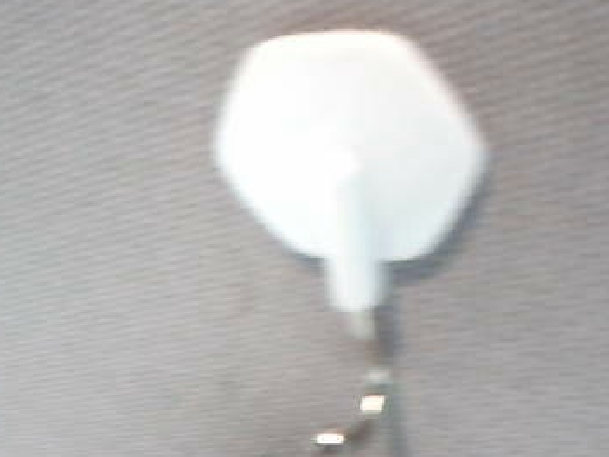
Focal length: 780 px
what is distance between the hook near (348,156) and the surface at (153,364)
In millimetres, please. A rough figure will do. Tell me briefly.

Taking depth into account, the hook near (348,156) and the surface at (153,364) are 58 millimeters apart.

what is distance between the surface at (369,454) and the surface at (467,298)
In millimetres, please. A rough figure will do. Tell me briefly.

Taking depth into account, the surface at (369,454) and the surface at (467,298) are 38 millimeters apart.

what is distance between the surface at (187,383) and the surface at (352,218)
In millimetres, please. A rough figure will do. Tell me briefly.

Taking depth into account, the surface at (187,383) and the surface at (352,218) are 51 millimeters apart.

